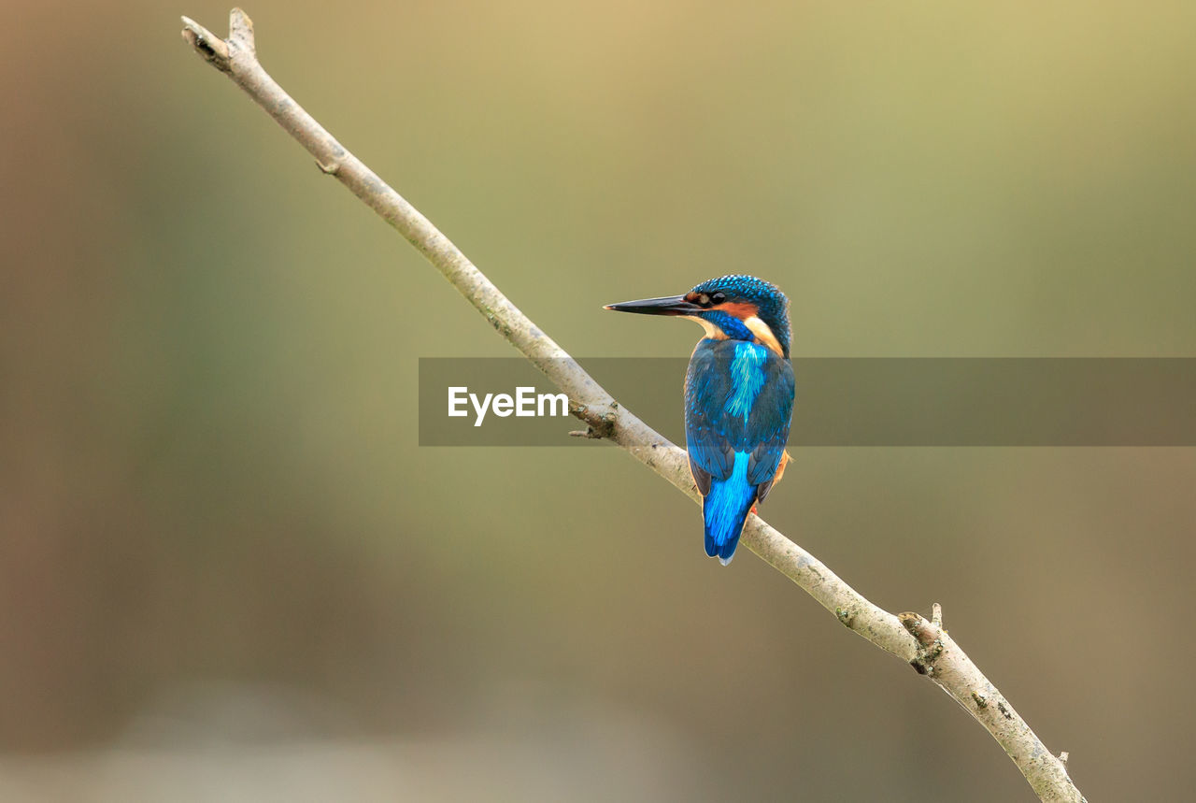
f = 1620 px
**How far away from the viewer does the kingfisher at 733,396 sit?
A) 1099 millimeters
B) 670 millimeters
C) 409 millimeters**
B) 670 millimeters

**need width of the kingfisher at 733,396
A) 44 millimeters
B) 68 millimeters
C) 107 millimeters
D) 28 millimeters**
A) 44 millimeters

